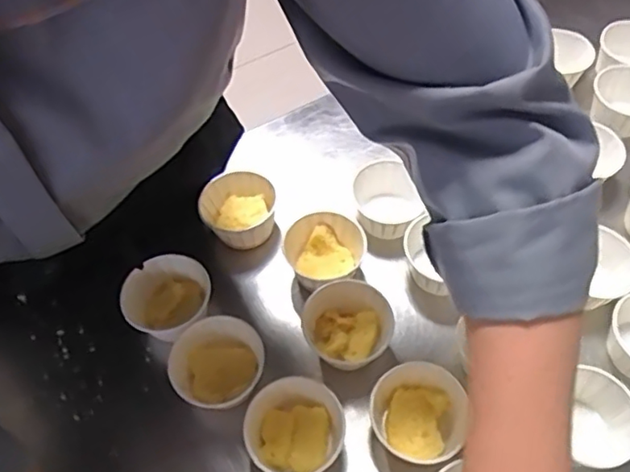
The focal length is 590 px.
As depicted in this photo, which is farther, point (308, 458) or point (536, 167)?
point (308, 458)

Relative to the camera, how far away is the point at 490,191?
0.28m

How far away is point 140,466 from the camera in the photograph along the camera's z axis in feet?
1.39

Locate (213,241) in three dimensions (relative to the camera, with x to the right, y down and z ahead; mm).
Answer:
(-88, 5, 512)

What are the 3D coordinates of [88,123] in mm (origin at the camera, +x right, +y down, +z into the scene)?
(-100, -49, 259)

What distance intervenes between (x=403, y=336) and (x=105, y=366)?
0.779ft

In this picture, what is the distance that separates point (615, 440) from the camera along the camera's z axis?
1.292 ft

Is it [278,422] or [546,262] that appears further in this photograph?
[278,422]

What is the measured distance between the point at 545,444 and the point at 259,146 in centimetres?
41.7

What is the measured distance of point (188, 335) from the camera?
440 mm

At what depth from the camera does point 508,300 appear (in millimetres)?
279

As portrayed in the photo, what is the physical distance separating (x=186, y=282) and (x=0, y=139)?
25.0 cm

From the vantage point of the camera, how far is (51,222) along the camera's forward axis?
29.1 centimetres

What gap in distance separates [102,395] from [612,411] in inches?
14.52

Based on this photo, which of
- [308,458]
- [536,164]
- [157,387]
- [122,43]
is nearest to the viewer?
[122,43]

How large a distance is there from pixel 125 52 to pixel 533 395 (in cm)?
23.9

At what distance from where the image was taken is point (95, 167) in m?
0.27

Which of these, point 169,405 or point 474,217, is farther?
point 169,405

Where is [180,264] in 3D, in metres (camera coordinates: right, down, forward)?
(-0.108, 0.023, 0.473)

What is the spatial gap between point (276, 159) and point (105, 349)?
0.25 metres

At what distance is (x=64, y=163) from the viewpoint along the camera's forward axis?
26.5cm

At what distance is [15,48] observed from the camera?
0.24 meters

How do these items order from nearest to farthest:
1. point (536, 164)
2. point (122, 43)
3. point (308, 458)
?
point (122, 43) → point (536, 164) → point (308, 458)
